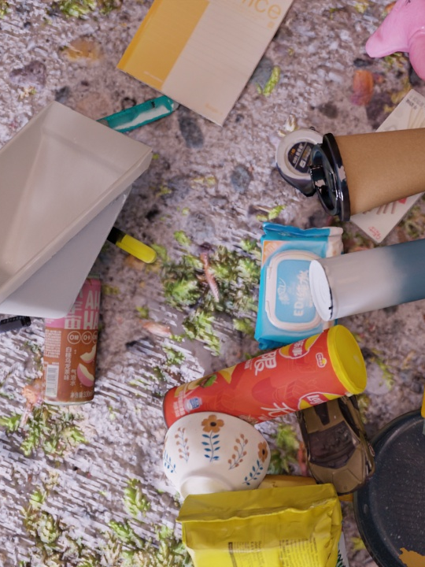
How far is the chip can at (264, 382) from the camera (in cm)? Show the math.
Edges: (163, 413), (362, 355)
Real span across the line of sight ≈ 21.8 cm
Apparent span = √((362 − 163)² + (413 − 355)²) = 207 px
Focal length ≈ 720 px
Depth = focal length × real span ÷ apparent span = 720 × 21.8 ÷ 207 = 75.8 cm
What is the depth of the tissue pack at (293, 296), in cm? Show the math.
Edges: (280, 224), (272, 349)
Real span across the line of sight ≈ 13.7 cm
Apparent span = √((280 − 272)² + (349 − 224)²) = 125 px
Depth = focal length × real span ÷ apparent span = 720 × 13.7 ÷ 125 = 78.9 cm
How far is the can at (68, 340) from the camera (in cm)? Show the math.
Edges: (86, 279), (78, 404)
Real span across the line of sight ≈ 14.1 cm
Apparent span = √((86 − 78)² + (404 − 279)²) = 125 px
Depth = focal length × real span ÷ apparent span = 720 × 14.1 ÷ 125 = 81.2 cm
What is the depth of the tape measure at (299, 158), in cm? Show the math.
Edges: (305, 128), (305, 196)
Real span across the line of sight ≈ 7.6 cm
Apparent span = 196 − 128 = 68 px
Depth = focal length × real span ÷ apparent span = 720 × 7.6 ÷ 68 = 80.5 cm
